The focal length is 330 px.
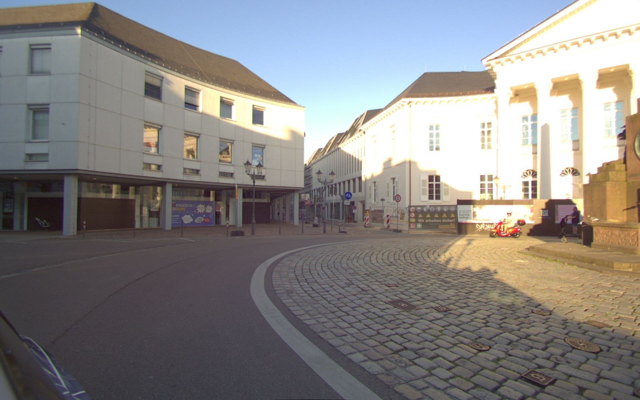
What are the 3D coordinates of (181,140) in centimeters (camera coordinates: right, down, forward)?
(-1012, -433, 2521)

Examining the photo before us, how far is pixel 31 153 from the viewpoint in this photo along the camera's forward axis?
19113mm

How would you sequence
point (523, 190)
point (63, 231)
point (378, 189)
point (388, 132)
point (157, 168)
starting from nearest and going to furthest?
point (63, 231), point (157, 168), point (523, 190), point (388, 132), point (378, 189)

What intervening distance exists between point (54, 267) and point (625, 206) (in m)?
15.4

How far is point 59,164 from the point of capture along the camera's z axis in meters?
18.9

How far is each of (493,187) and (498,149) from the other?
3733mm

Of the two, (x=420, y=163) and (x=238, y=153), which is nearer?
(x=238, y=153)

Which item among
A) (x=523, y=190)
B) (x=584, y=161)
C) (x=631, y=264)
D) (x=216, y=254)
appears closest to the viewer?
(x=631, y=264)

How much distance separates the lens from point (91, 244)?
604 inches

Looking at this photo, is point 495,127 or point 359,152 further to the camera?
point 359,152

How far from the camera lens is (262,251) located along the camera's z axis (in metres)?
11.8

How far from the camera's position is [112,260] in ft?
32.2

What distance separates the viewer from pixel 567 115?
97.0ft

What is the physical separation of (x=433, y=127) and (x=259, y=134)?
18.3 m

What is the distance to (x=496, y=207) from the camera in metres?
23.9

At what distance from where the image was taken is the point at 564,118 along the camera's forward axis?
97.7 ft

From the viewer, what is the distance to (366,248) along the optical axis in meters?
12.1

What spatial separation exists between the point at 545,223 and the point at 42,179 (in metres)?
33.6

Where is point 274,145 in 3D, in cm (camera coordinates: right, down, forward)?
(-384, -492, 3144)

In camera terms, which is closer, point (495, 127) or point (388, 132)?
point (495, 127)

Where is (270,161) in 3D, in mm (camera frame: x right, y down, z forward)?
(-4191, -3376, 31165)

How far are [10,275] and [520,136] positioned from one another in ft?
120

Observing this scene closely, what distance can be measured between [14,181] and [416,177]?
33.3 m
